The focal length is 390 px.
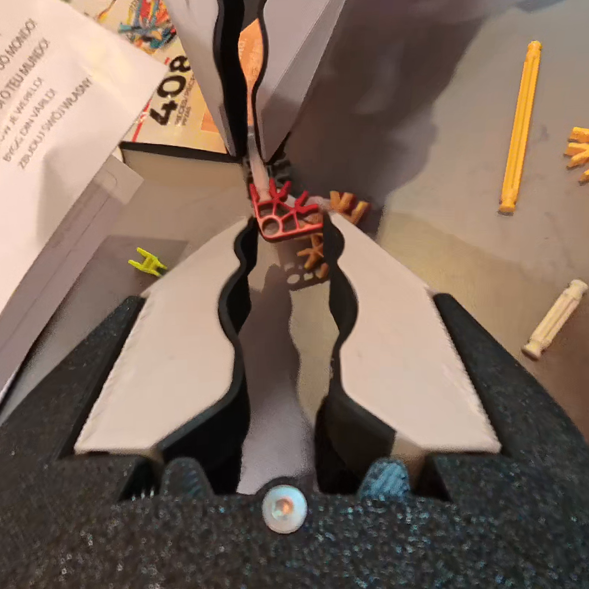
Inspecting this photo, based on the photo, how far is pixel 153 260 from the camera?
196 millimetres

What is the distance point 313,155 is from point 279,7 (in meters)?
0.088

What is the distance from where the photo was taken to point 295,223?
14.5cm

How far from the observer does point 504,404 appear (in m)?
0.071

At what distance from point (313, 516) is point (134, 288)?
0.559 ft

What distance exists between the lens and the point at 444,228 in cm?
16.7

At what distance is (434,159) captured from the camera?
0.576ft

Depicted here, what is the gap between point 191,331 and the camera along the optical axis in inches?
3.36

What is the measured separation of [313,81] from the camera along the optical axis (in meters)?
0.123

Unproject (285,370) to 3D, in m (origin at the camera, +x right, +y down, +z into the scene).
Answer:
(-0.003, 0.031, 0.170)

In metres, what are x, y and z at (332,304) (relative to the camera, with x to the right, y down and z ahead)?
(0.011, 0.002, 0.113)

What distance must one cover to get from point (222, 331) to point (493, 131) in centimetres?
16.0

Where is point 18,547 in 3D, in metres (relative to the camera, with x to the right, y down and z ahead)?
(-0.036, 0.033, 0.054)

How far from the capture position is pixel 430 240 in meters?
0.168

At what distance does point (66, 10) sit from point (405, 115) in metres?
0.152

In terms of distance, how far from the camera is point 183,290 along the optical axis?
3.80 inches

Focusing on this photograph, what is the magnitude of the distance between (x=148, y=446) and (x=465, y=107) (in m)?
0.191

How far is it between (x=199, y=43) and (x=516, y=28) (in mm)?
161
